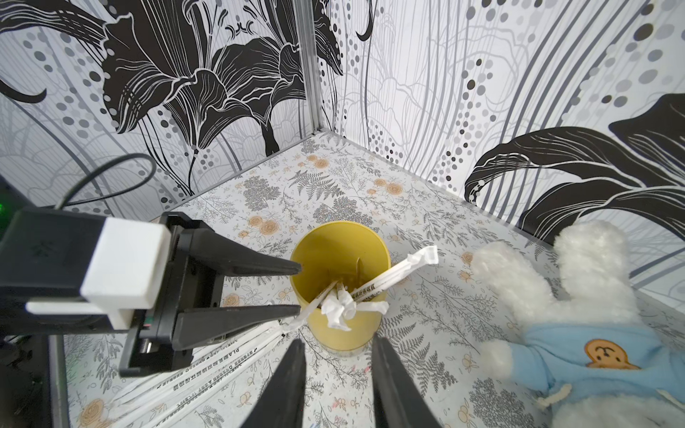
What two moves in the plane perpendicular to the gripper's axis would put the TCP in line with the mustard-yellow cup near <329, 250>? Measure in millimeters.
left by 16 mm, down by 105 mm
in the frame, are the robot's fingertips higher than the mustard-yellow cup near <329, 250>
no
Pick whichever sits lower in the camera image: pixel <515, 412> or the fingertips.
pixel <515, 412>
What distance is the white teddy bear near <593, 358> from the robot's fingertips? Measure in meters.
0.326 m
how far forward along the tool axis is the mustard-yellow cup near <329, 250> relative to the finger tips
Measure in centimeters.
21.8 cm
